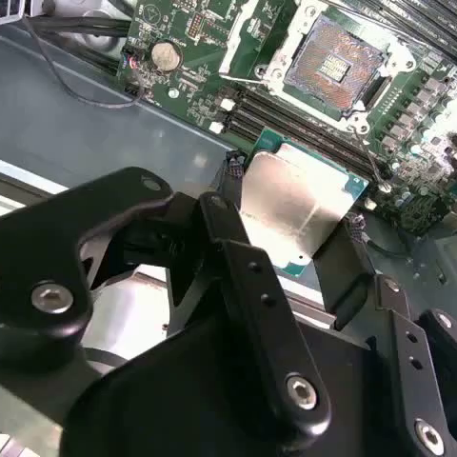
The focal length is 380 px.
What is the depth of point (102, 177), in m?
0.10
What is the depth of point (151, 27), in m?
0.27
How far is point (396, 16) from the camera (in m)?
0.26
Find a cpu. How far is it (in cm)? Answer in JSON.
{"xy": [290, 200], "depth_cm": 15.2}
